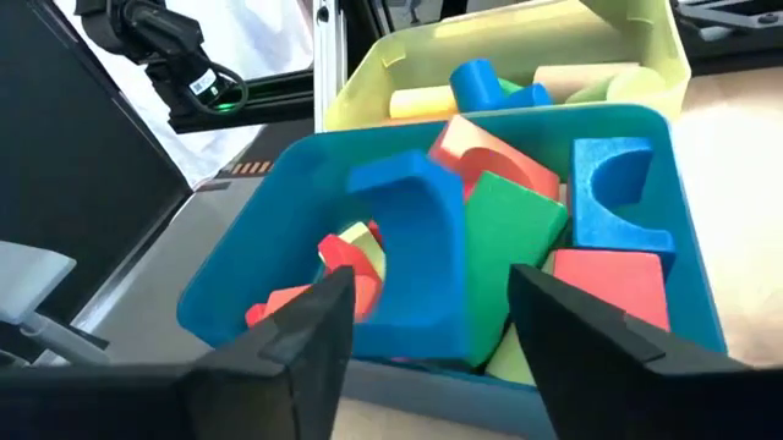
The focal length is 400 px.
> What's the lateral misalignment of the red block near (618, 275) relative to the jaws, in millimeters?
right 58 mm
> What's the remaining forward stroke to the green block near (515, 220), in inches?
1.3 in
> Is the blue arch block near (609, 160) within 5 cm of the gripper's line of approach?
no
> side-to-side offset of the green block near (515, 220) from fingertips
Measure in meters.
right 0.034 m
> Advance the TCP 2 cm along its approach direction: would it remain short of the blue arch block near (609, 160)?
yes
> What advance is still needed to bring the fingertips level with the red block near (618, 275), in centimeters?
0.9 cm
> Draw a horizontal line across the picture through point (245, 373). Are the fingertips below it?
no
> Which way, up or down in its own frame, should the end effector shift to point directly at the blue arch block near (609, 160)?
up
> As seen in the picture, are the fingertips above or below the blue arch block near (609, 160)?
below
